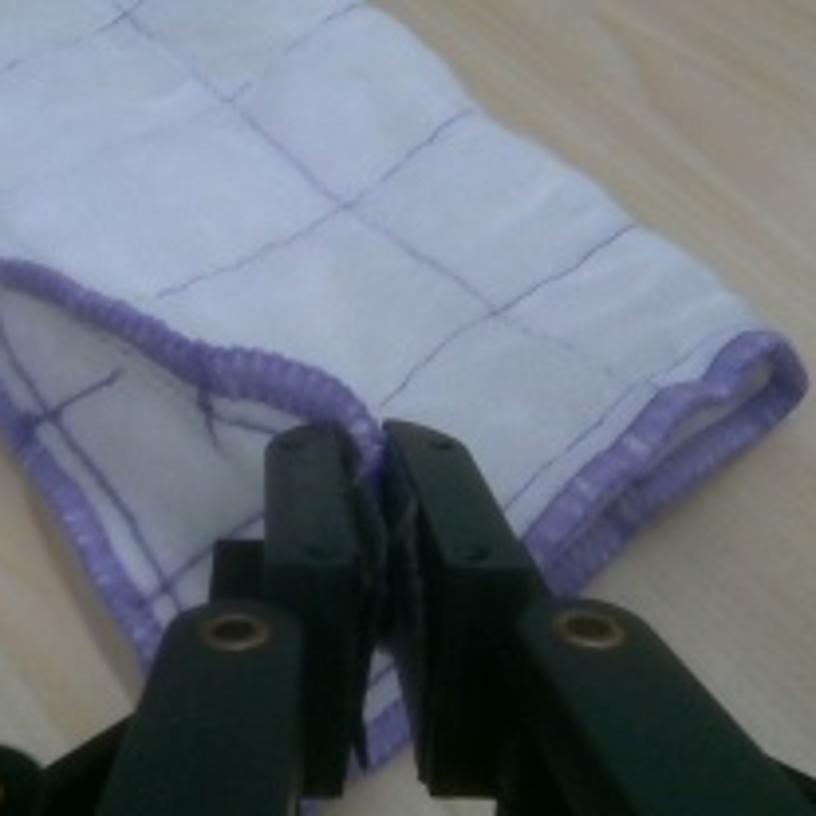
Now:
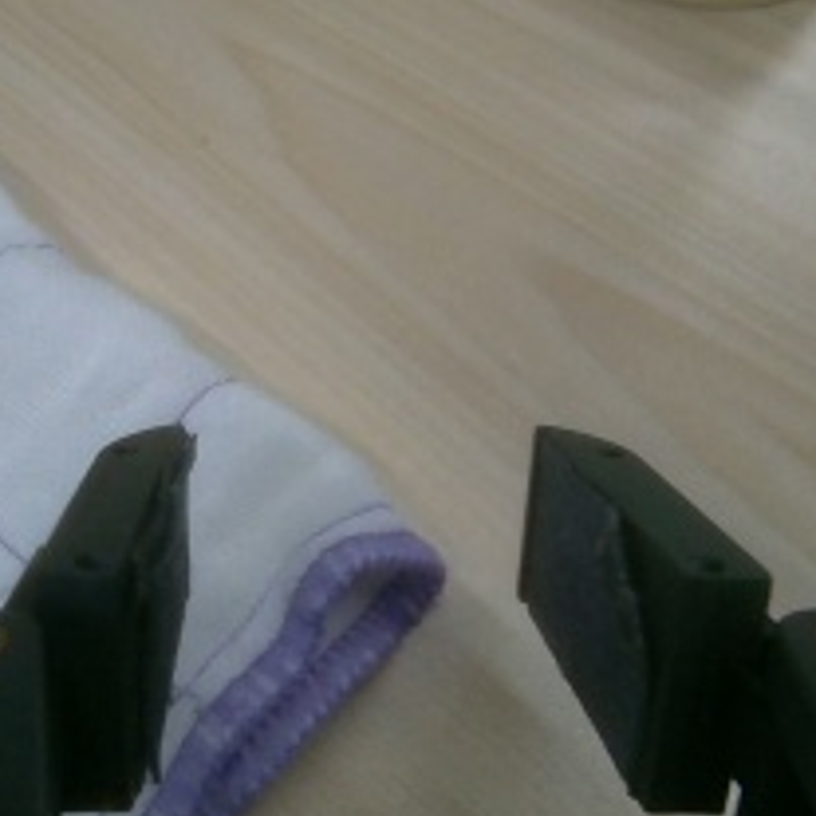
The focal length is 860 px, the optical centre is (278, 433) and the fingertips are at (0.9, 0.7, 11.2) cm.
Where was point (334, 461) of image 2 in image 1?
[724, 293]
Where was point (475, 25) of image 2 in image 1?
[811, 30]
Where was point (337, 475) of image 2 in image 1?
[727, 300]
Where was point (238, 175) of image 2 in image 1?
[614, 110]
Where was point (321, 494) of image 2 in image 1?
[720, 310]
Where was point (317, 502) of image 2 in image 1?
[718, 313]
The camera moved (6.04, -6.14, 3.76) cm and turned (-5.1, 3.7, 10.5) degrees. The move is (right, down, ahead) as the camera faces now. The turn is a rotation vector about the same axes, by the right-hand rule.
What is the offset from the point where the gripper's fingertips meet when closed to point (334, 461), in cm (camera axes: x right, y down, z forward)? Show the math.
Match in image 1: (724, 293)
Lens distortion: small
Corrected for the turn = (724, 293) rotated by (5.1, -3.7, -10.5) degrees = (626, 145)
Parallax in y = 145 - 461 = -316 px
Pixels from centre = 145 - 433 = -288 px
Depth = (focal length * move down - pixels from centre * move ahead) / parallax = (860 * (-6.14) - (-288) * 3.76) / (-316) = (-5280.4 - (-1082.88)) / (-316) = -4197.52 / (-316) = 13.3 cm
Right of the camera = (x - centre x) * depth / focal length = (334 - 278) * 13.3 / 860 = 0.9 cm
Down from the camera = (y - centre y) * depth / focal length = (461 - 433) * 13.3 / 860 = 0.4 cm
From the fingertips = (right, down, depth) - fingertips = (0.9, 0.4, 13.3) - (0.9, 0.7, 11.2) = (0.0, -0.3, 2.1) cm
Between the fingers? no
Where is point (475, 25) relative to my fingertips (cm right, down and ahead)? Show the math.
Match in image 1: (811, 30)
Lens distortion: small
Corrected for the turn = (811, 30) rotated by (5.1, -3.7, -10.5) degrees = (673, -140)
Parallax in x = 673 - 475 = 198 px
Pixels from centre = 673 - 278 = 395 px
Depth = (focal length * move right - pixels from centre * move ahead) / parallax = (860 * 6.04 - 395 * 3.76) / 198 = (5194.4 - 1485.2) / 198 = 3709.2 / 198 = 18.7 cm
Right of the camera = (x - centre x) * depth / focal length = (475 - 278) * 18.7 / 860 = 4.3 cm
Down from the camera = (y - centre y) * depth / focal length = (25 - 433) * 18.7 / 860 = -8.9 cm
From the fingertips = (right, down, depth) - fingertips = (4.3, -8.9, 18.7) - (0.9, 0.7, 11.2) = (3.4, -9.6, 7.5) cm
Between the fingers? no
